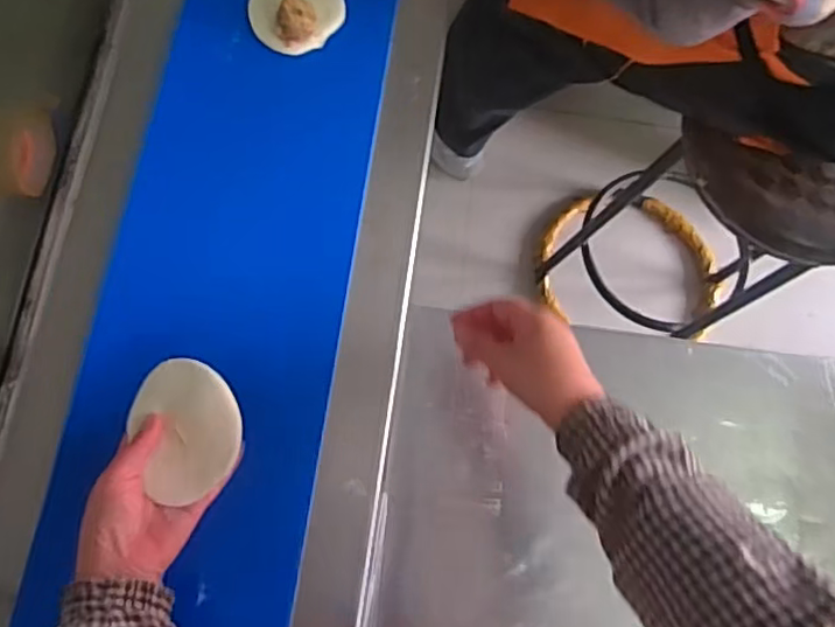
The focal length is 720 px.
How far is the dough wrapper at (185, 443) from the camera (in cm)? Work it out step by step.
Opposite edges: (184, 357), (184, 509)
Actual size ≈ 11.0 cm
Apparent size = 509 - 357 = 152 px
Distance from the camera = focal length * actual size / apparent size = 720 * 11.0 / 152 = 52.1 cm
